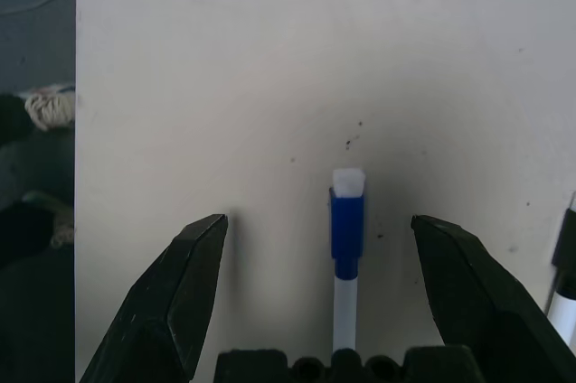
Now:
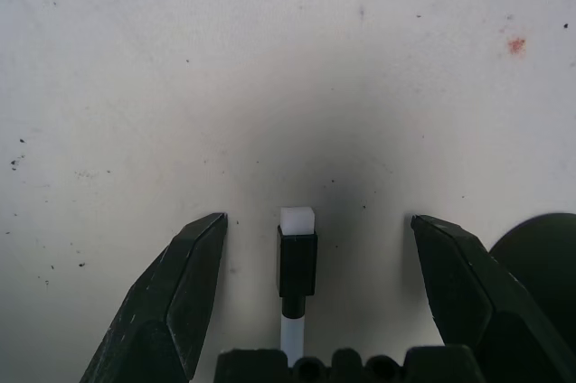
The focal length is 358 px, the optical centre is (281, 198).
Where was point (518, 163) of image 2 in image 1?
out of view
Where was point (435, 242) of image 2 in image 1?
on the gripper
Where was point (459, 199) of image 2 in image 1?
out of view
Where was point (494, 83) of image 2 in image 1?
out of view
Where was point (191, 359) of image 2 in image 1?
on the gripper
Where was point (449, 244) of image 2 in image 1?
on the gripper
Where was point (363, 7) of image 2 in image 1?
out of view
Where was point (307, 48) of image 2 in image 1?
out of view
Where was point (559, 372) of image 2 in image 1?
on the gripper
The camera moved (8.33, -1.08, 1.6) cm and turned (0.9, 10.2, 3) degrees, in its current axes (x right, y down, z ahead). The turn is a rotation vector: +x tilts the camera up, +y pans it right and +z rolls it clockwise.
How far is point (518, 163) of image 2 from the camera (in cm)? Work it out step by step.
In image 1: out of view, so can't triangulate
Estimated depth ~ 13.0 cm
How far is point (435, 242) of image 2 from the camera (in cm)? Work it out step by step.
In image 1: it moves with the camera, so can't triangulate
Estimated depth ~ 10.7 cm
